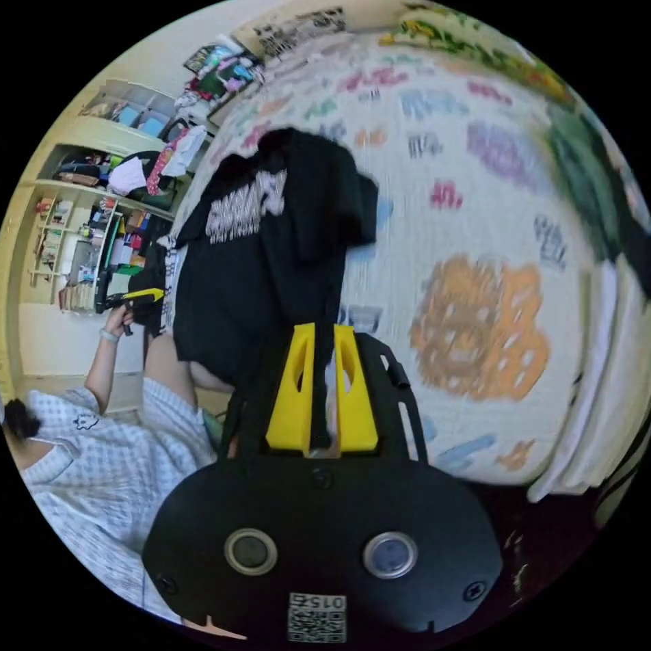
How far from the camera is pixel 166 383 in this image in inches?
18.17

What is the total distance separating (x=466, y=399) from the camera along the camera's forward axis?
0.184m

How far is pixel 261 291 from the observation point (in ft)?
1.131

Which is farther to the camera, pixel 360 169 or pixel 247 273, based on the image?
pixel 247 273

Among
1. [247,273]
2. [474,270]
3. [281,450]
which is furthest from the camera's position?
[247,273]

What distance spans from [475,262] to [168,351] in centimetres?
81.0

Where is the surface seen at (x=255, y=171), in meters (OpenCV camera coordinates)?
(-0.180, -0.397, 0.382)

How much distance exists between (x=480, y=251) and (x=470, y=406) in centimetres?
19.1

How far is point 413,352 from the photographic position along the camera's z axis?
0.724 ft

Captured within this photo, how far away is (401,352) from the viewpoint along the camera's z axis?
0.228 metres

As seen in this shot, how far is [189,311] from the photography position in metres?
0.478

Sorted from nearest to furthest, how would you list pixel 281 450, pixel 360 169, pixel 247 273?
pixel 281 450 < pixel 360 169 < pixel 247 273

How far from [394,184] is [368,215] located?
0.234ft

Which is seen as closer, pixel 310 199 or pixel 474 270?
pixel 474 270

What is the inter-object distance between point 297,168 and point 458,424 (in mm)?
493

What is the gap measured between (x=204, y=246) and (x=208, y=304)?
18.2cm

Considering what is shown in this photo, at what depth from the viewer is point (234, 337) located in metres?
0.383

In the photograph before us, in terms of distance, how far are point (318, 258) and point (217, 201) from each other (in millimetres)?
453

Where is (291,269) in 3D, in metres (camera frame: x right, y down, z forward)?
(-0.057, -0.094, 0.310)

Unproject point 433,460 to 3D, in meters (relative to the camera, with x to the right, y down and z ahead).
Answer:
(0.147, 0.181, 0.195)

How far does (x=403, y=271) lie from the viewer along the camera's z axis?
9.09 inches

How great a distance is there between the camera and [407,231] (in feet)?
0.743

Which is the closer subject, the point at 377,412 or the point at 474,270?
the point at 377,412
